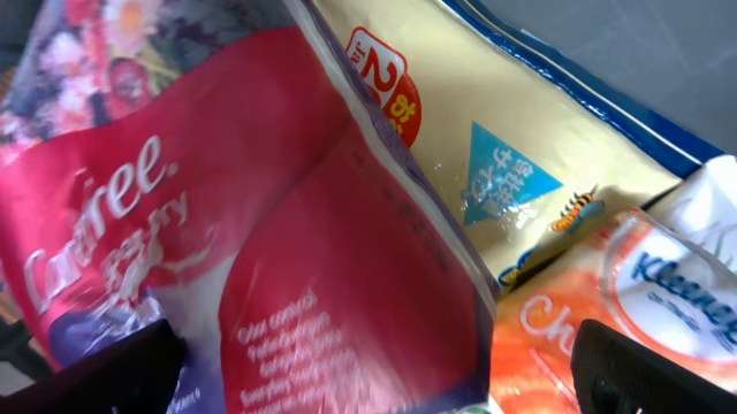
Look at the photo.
What distance is the point at <538, 229> from the camera at? Answer in a sentence.
The camera is 0.115 metres from the point at <538, 229>.
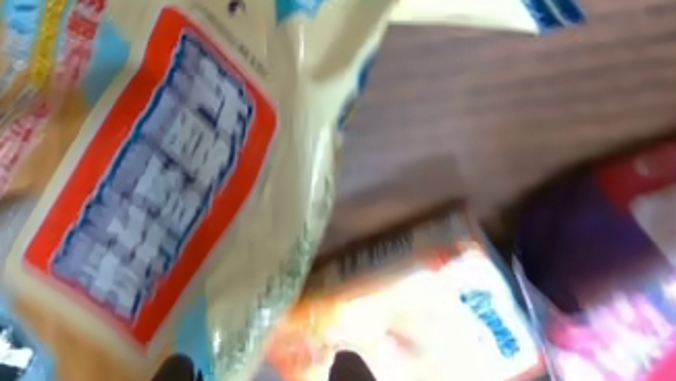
What distance is the point at <527, 157> from the camera at? Answer in a sentence.
The camera is 0.210 metres from the point at <527, 157>.
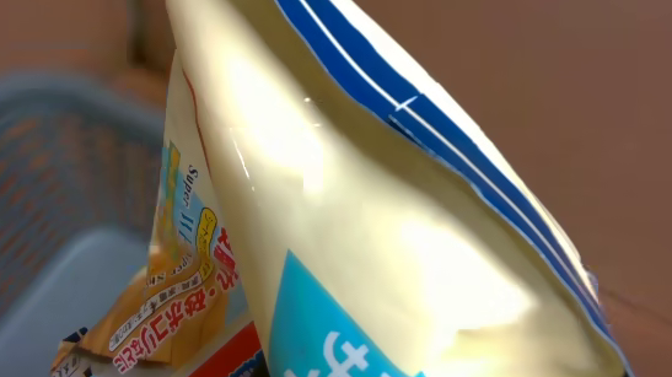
What distance is the point at <410, 20> from the camera at? Answer in a sentence.
The camera is 0.488 metres from the point at <410, 20>.
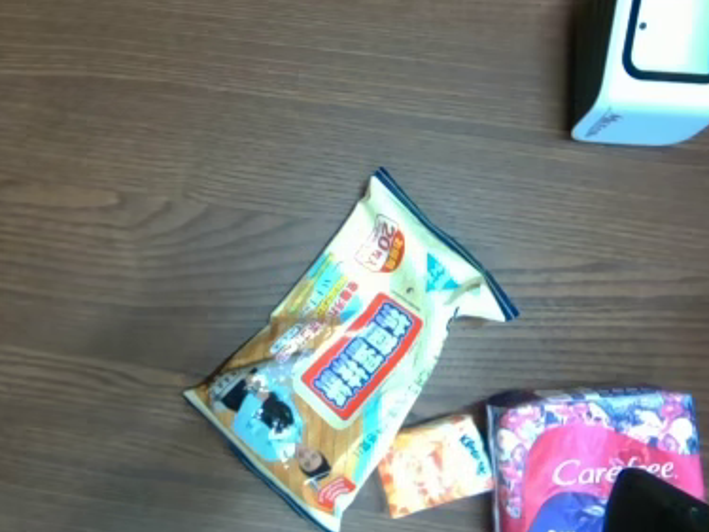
What distance is the point at <481, 207> from the camera at? Answer in a sentence.
The camera is 0.480 metres from the point at <481, 207>.
